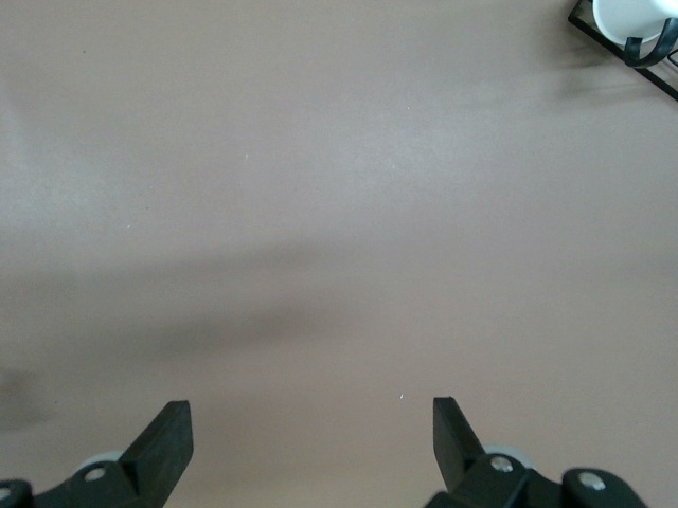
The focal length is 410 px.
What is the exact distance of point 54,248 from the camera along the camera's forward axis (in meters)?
0.565

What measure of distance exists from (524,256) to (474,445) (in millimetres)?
509

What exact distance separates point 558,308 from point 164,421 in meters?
0.583

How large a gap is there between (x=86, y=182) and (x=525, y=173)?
0.598 metres

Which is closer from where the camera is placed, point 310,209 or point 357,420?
point 310,209

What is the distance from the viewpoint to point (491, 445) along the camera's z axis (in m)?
0.610

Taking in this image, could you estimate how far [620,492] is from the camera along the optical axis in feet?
0.300

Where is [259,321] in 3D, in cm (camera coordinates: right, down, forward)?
(-11.7, 9.3, 58.2)

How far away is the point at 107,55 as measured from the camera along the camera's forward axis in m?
0.530

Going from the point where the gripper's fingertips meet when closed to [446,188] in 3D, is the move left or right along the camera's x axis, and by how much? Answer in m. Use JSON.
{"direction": "right", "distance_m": 0.153}

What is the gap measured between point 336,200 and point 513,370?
1.170 ft

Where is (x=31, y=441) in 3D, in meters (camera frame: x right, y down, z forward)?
(-0.461, 0.277, 0.604)

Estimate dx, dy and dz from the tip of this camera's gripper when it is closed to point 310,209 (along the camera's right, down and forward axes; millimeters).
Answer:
(-31, -123, 397)

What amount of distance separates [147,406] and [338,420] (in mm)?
282

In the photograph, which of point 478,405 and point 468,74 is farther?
point 478,405

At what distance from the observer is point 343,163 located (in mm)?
552

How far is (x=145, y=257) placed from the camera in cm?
56.8

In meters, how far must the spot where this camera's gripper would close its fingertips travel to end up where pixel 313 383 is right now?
0.452

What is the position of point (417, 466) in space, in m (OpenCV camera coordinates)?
(0.115, 0.319, 0.616)

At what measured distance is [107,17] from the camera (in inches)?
20.61

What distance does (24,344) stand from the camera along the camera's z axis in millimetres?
583

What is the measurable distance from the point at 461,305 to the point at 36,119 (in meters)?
0.630

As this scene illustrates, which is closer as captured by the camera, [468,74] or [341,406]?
[468,74]

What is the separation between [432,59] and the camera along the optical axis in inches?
21.02

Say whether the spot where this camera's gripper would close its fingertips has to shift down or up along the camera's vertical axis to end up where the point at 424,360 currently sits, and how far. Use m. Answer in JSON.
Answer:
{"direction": "down", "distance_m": 0.092}
